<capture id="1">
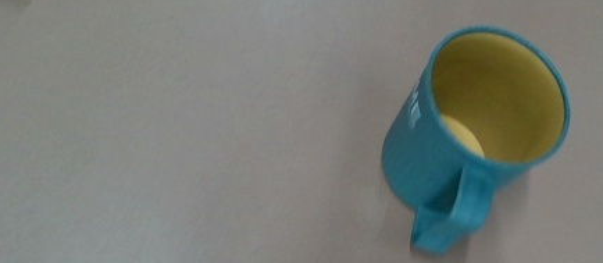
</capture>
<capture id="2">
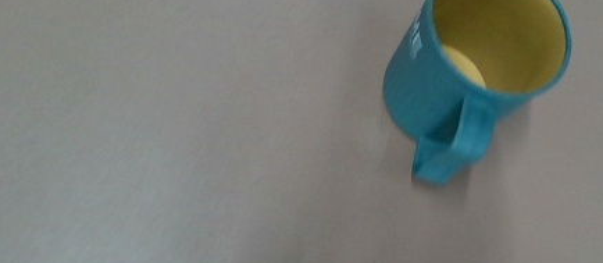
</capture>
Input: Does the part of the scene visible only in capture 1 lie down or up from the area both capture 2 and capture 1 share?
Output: up
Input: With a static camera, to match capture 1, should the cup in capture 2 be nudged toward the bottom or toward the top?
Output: toward the bottom
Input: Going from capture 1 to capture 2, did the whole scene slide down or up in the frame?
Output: up
